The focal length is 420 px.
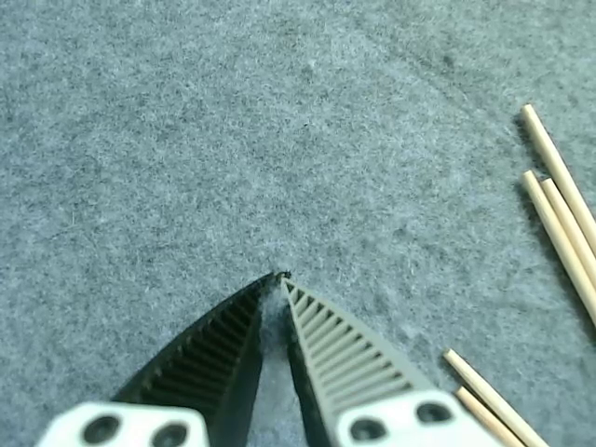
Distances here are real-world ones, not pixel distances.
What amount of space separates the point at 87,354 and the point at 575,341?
0.19 metres

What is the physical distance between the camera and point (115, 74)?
0.20 m

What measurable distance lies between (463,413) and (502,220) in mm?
115

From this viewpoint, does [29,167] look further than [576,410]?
Yes

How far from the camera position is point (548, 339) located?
0.16 metres

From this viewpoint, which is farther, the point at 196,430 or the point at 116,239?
the point at 116,239

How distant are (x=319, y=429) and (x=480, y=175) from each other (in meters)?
0.13

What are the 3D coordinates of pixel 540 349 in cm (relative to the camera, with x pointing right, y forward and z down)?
(9.2, 16.1, 4.8)

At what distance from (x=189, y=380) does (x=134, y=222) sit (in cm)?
10.7

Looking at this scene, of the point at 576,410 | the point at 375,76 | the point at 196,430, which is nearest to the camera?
the point at 196,430

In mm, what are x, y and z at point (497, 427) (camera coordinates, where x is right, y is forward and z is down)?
(72, 153, 74)

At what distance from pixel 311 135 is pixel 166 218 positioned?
0.07m

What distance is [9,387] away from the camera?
0.17 m

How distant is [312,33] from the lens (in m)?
0.19

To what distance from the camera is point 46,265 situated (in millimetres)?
178

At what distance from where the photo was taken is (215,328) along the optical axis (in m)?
0.11

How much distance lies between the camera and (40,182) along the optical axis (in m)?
0.19

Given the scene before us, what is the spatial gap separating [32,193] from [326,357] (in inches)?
6.22

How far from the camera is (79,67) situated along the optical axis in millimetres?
198

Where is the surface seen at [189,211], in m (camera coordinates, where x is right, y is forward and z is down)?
(-0.046, 0.180, -0.005)

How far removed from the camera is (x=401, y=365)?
0.301ft

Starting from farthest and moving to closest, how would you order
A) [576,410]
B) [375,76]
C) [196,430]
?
[375,76] → [576,410] → [196,430]
